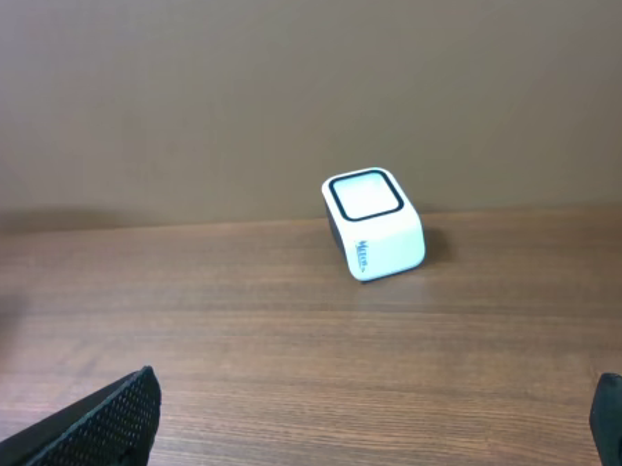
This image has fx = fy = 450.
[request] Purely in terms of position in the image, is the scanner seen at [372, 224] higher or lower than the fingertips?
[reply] Higher
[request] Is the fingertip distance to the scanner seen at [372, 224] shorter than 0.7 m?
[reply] Yes
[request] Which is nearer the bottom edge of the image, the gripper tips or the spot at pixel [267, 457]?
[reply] The spot at pixel [267, 457]
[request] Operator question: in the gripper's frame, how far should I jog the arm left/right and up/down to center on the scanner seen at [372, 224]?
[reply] 0.006 m to the left / 0.125 m down
